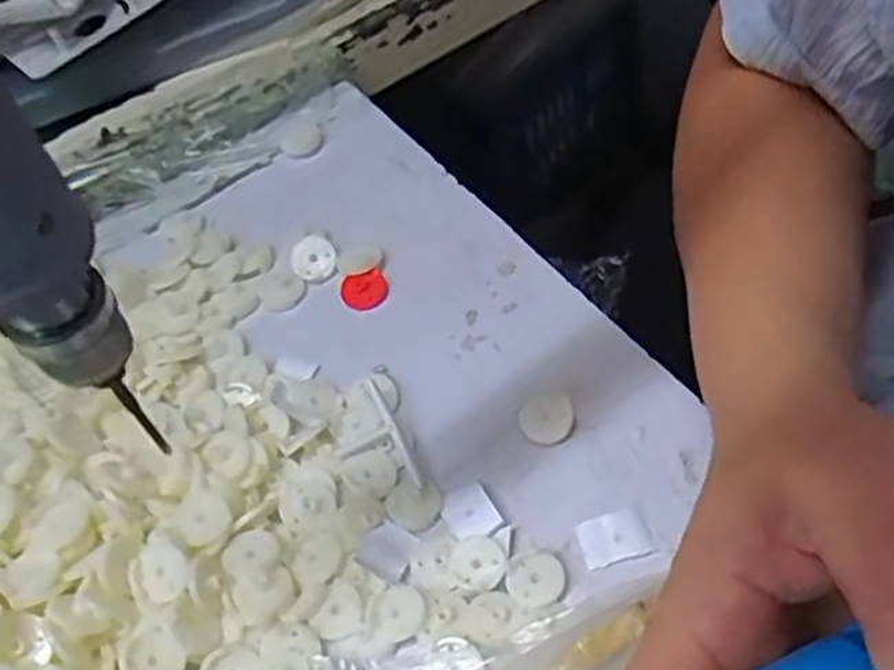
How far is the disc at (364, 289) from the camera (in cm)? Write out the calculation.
Edge pixels: (339, 290), (389, 289)
True size ≈ 2.5 cm
Size in pixels = sqrt((389 - 339)^2 + (290 - 289)^2) = 50 px
Focal length ≈ 830 px
Distance from the camera = focal length * true size / size in pixels = 830 * 2.5 / 50 = 41.5 cm
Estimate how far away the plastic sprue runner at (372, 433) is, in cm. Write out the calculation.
Edge pixels: (367, 378), (420, 487)
True size ≈ 5.3 cm
Size in pixels = sqrt((420 - 367)^2 + (487 - 378)^2) = 121 px
Distance from the camera = focal length * true size / size in pixels = 830 * 5.3 / 121 = 36.4 cm
